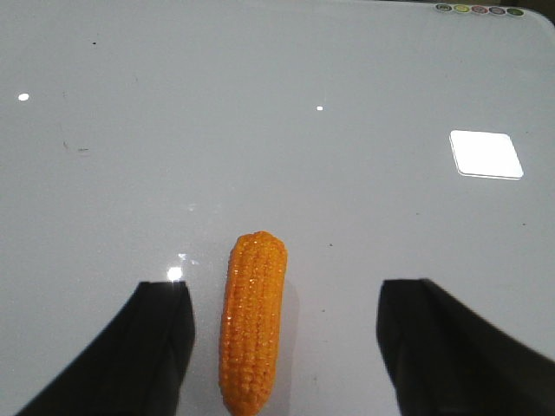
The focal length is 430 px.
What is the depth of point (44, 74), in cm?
54.1
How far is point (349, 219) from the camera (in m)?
0.402
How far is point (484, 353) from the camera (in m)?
0.075
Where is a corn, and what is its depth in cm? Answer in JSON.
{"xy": [249, 340], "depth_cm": 28.6}
